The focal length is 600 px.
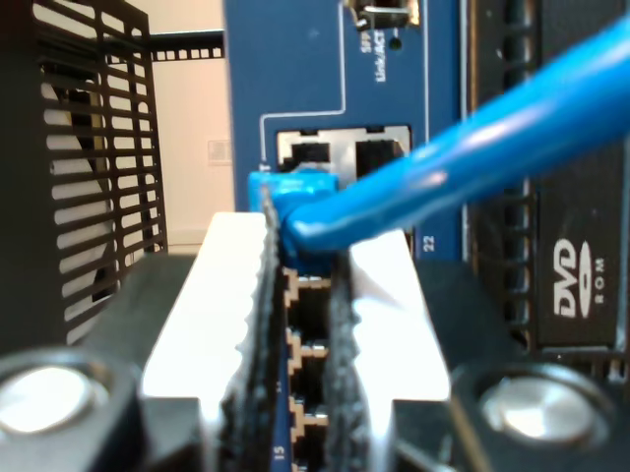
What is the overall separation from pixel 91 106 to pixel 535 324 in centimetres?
35.0

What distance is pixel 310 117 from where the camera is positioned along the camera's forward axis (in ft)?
0.387

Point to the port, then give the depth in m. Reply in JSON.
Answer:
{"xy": [303, 149], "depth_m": 0.119}

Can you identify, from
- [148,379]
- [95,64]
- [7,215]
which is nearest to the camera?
[148,379]

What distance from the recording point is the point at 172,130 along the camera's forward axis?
2173 millimetres

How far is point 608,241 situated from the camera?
0.355 feet

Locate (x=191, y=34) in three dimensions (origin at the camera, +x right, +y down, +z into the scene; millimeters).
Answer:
(-157, -239, 724)

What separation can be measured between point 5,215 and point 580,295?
278mm

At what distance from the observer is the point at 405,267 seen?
0.300ft

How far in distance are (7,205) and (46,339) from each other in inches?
3.09

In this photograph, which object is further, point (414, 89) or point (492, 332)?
point (414, 89)

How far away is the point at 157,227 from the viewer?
1.675 feet

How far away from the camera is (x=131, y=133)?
18.01 inches

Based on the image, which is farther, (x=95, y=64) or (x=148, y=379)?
(x=95, y=64)

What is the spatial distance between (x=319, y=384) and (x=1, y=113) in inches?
9.82

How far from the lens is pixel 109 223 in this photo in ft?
1.350

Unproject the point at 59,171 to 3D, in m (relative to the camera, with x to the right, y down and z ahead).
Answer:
(-0.151, -0.036, 0.347)

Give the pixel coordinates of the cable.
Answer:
[463,162]

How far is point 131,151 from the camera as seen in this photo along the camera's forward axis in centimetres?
45.6
